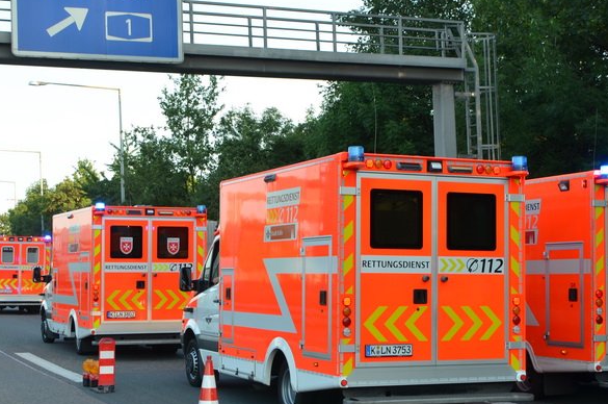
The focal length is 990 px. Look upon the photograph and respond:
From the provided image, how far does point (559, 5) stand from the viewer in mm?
25511

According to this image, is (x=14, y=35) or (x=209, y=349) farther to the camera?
(x=14, y=35)

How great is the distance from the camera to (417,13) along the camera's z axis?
4009 centimetres

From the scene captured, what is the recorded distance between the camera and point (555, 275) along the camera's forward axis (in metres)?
11.8

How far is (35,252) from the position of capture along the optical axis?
36.0 meters

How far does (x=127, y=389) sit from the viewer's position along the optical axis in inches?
527

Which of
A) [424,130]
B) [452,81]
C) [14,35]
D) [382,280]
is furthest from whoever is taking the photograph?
[424,130]

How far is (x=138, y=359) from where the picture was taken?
18234 millimetres

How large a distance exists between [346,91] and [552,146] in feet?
31.2

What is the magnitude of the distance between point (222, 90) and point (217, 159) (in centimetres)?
457

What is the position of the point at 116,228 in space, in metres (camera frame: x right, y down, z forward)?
(-3.43, 0.49, 18.14)

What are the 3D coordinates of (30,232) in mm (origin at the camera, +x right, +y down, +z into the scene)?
(-20896, 2349, 75585)

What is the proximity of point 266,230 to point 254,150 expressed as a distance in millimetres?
32747

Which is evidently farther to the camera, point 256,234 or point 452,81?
point 452,81

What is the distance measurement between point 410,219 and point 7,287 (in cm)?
2880

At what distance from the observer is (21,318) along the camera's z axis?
109ft

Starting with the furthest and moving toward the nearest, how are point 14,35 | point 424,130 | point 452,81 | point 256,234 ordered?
point 424,130 → point 452,81 → point 14,35 → point 256,234

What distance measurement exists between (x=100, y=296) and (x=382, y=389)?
368 inches

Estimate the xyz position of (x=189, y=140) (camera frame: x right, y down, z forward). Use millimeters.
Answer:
(-5358, -2892, 46394)

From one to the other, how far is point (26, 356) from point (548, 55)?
49.2 ft

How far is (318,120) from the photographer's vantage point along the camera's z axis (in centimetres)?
3779

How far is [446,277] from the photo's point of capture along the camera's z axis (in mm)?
9975

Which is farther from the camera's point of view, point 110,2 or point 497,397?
point 110,2
